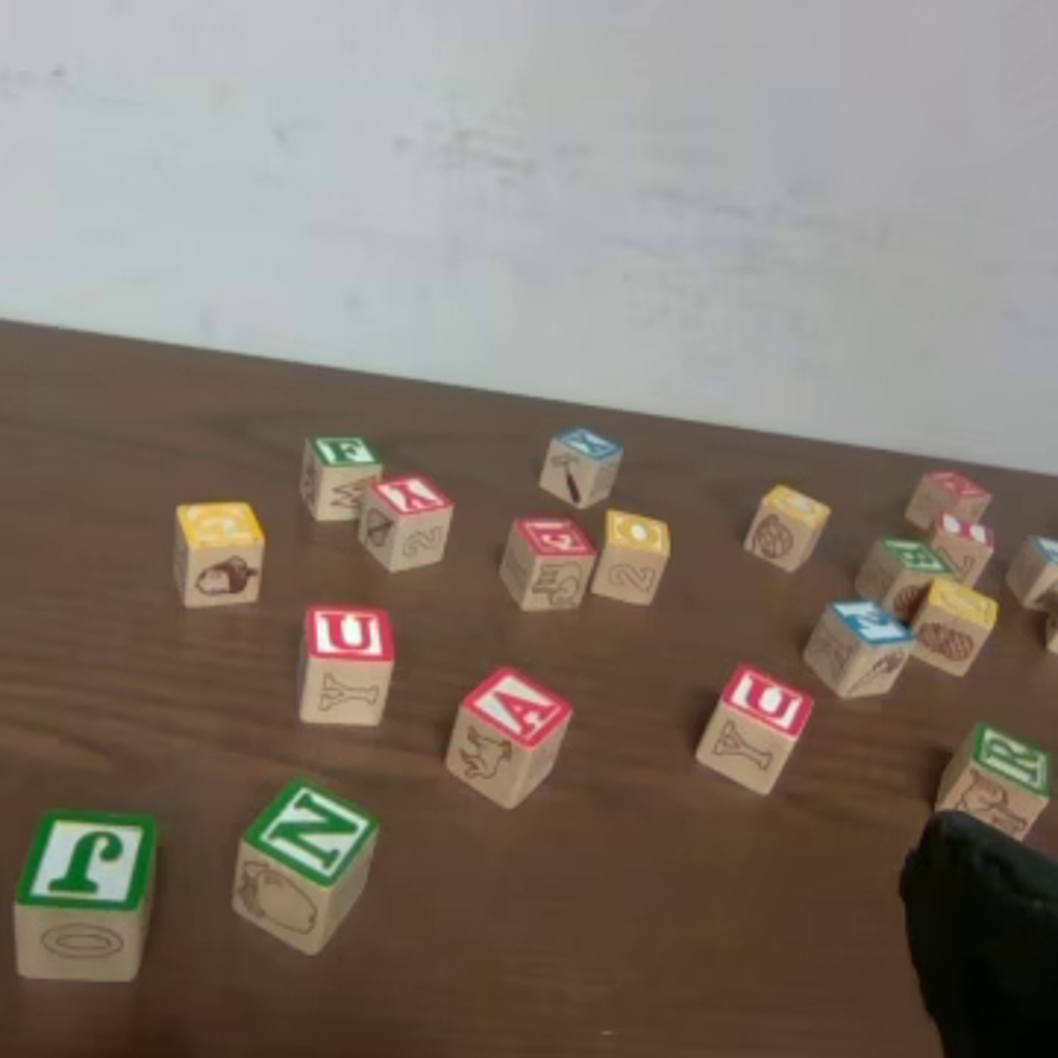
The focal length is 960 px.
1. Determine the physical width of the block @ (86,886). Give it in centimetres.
That'd be about 3.2 cm.
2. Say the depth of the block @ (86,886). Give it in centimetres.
I'd estimate 23.5 cm.
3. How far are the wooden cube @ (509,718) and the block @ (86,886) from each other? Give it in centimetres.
~14.1 cm
